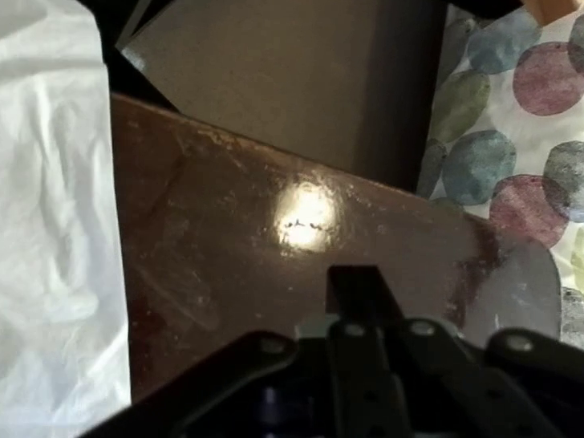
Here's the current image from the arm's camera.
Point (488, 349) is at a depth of 127 mm.
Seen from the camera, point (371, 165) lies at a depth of 1315 mm.
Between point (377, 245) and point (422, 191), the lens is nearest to point (377, 245).
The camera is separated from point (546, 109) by 1069 mm.
